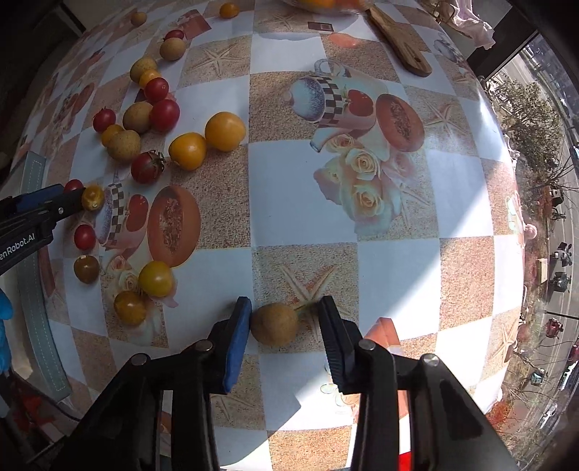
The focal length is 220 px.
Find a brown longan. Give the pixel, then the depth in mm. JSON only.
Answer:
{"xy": [274, 323], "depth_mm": 109}

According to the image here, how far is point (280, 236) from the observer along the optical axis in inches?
4.93

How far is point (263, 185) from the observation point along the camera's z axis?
0.127 m

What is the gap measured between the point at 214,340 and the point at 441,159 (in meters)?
0.181

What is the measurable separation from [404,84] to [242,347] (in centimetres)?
22.0

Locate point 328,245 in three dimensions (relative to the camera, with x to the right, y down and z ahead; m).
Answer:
(0.025, -0.001, 0.124)

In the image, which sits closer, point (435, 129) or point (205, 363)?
point (205, 363)

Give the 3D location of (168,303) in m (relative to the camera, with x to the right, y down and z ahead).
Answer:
(-0.074, 0.035, 0.125)

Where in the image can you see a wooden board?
(400, 39)

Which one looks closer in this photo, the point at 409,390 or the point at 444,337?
the point at 409,390

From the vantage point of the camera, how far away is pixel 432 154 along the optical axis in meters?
0.125

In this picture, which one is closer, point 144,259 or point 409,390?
point 409,390

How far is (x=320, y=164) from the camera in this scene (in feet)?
0.414

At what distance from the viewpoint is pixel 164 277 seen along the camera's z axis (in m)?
0.113

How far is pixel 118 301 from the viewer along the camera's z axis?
10.8cm

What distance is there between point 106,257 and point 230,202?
0.348 ft

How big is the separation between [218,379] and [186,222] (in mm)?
95

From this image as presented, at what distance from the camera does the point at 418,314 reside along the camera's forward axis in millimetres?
121

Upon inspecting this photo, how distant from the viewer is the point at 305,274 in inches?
4.88
